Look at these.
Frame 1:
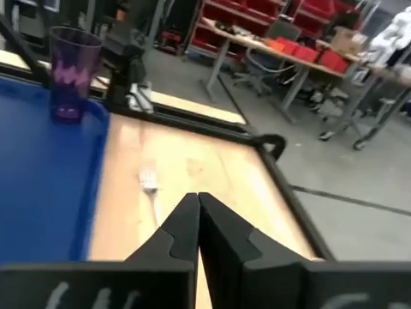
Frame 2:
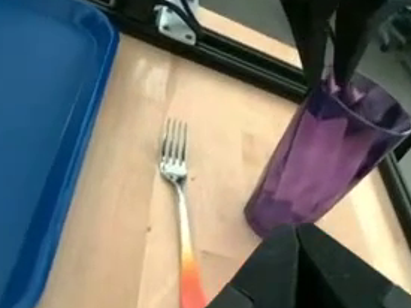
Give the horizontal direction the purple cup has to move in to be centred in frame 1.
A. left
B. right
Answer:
B. right
